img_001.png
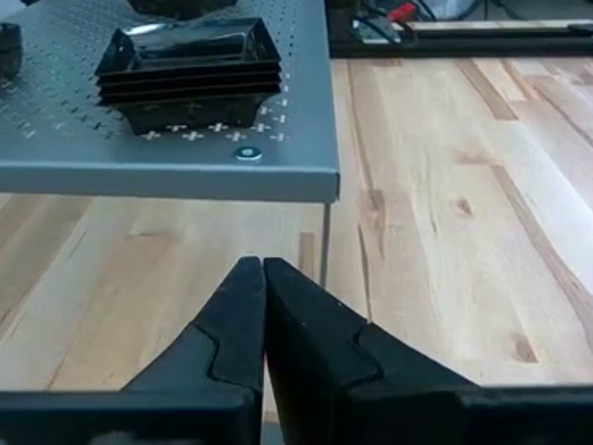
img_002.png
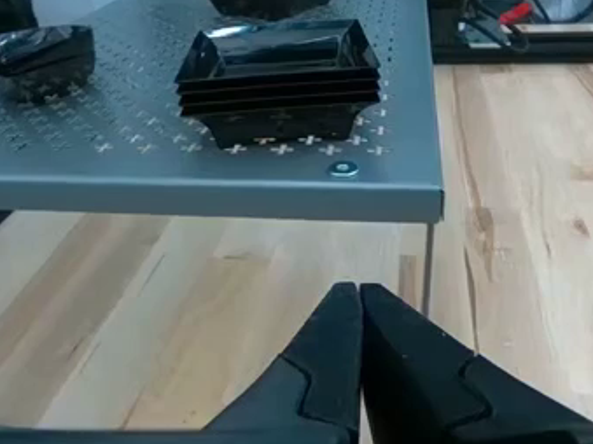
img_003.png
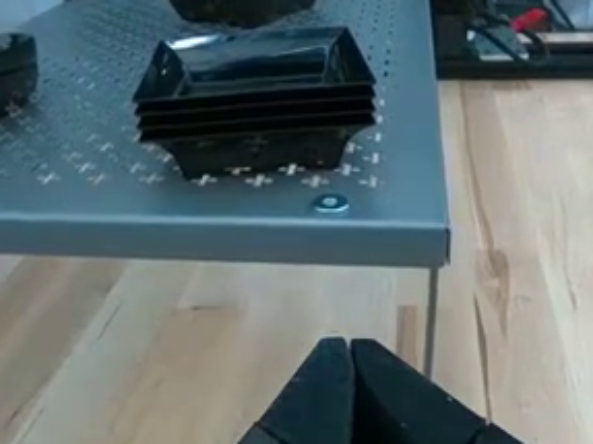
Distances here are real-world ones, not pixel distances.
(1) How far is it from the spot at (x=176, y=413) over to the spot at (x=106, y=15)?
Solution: The distance is about 227 mm.
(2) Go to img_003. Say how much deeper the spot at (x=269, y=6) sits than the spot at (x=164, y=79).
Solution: 174 mm, approximately.
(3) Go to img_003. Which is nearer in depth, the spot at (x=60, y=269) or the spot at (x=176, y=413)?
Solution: I'd say the spot at (x=176, y=413).
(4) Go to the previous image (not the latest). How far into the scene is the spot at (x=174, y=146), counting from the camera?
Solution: It's roughly 201 mm from the lens.
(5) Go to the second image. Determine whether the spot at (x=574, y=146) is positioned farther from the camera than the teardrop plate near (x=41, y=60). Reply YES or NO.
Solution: YES
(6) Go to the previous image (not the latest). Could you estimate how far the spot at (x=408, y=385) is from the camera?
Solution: That's 72 mm.
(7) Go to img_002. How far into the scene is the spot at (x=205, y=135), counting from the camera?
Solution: Around 205 mm.
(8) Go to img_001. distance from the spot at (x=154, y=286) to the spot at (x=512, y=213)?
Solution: Around 281 mm.
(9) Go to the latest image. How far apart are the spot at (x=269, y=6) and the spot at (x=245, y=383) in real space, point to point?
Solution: Around 203 mm.
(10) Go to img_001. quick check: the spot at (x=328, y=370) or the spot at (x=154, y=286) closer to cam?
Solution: The nearer one is the spot at (x=328, y=370).
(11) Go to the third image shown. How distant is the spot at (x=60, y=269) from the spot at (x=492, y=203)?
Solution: They're about 309 mm apart.
